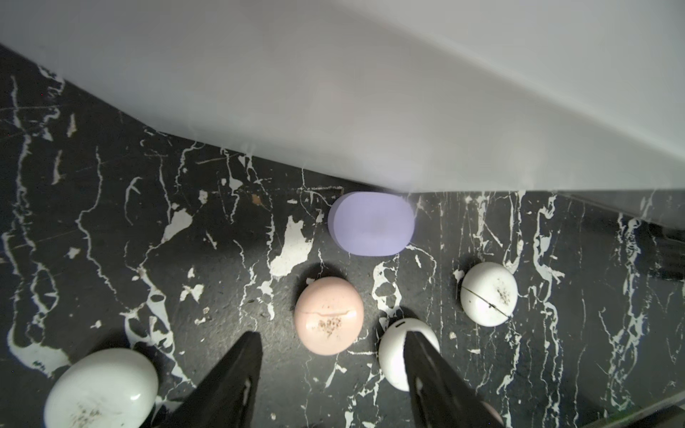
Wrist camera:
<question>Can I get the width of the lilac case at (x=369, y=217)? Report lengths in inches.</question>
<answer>Roughly 1.6 inches.</answer>
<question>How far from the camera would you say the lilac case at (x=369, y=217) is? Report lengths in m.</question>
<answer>Roughly 0.157 metres.</answer>
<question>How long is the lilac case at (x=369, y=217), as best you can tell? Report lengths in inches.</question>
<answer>Roughly 2.4 inches.</answer>
